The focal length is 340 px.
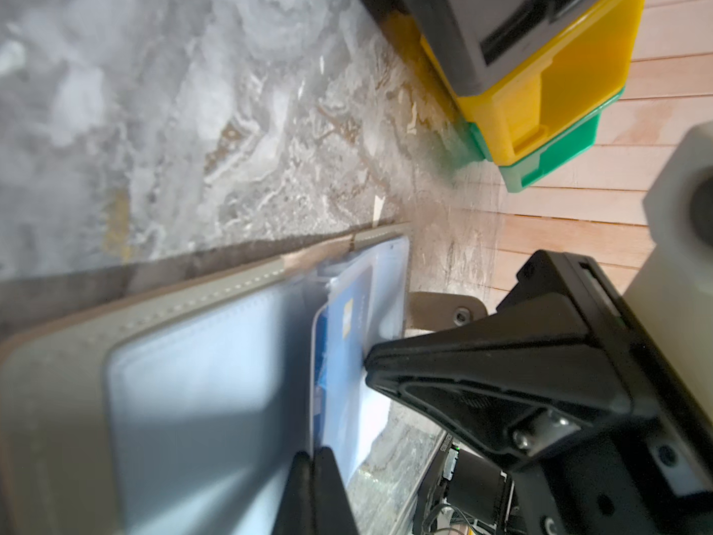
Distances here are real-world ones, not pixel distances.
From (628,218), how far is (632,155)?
0.314ft

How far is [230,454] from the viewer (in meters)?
0.076

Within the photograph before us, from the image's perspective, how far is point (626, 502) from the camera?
12.6 cm

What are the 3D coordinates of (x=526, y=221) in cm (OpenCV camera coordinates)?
(31.4, -8.0, 69.4)

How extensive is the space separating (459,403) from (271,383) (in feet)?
0.316

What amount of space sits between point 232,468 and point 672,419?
14.1cm

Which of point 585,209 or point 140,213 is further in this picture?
point 585,209

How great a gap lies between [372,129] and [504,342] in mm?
88

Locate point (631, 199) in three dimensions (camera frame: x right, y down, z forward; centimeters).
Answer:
(44.7, -10.3, 63.1)

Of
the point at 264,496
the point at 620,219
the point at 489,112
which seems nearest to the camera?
the point at 264,496

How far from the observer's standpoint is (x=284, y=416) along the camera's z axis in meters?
0.095

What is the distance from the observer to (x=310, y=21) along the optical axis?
88 mm

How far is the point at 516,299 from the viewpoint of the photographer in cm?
17.6

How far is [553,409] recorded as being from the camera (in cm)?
12.5

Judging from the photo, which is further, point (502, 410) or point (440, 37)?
point (502, 410)

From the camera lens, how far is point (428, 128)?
0.605 feet

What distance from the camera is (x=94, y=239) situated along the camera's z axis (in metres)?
0.050

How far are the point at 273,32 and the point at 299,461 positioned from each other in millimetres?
97

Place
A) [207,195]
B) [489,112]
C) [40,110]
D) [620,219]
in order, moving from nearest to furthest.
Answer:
[40,110], [207,195], [489,112], [620,219]

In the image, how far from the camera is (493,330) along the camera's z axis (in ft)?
0.448

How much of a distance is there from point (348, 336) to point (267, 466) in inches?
1.76

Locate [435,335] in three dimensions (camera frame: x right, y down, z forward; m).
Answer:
(0.030, 0.025, 0.138)

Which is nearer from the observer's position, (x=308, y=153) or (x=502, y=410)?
(x=308, y=153)
